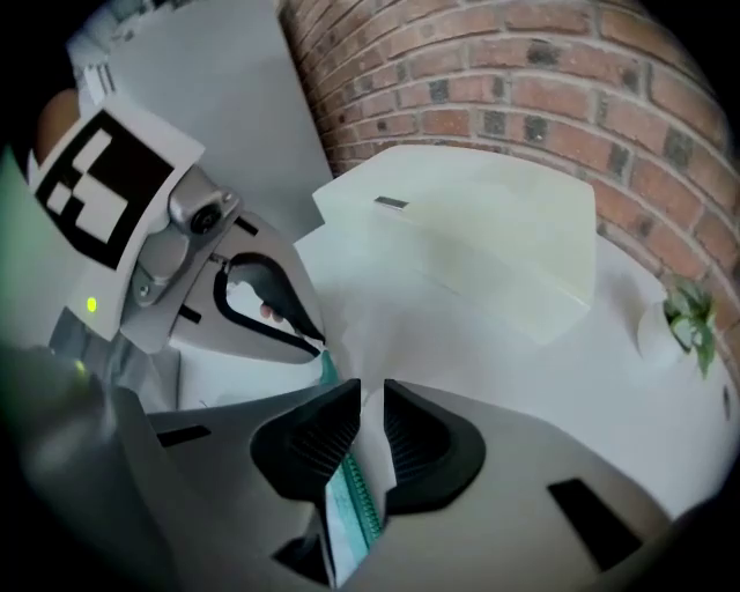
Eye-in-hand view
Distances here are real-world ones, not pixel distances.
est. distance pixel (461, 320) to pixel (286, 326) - 16.0cm
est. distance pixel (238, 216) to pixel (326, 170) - 59.7cm
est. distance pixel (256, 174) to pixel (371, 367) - 62.1cm
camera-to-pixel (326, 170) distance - 52.9cm
